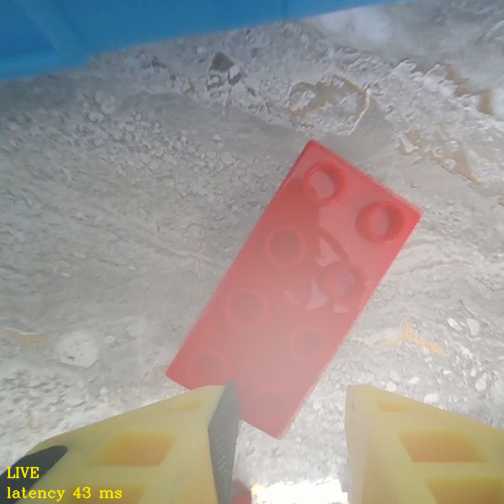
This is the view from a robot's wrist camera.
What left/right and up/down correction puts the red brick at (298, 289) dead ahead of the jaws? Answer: 0.1in right and 1.0in up
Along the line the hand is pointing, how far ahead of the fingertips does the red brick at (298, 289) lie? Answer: 0.4in
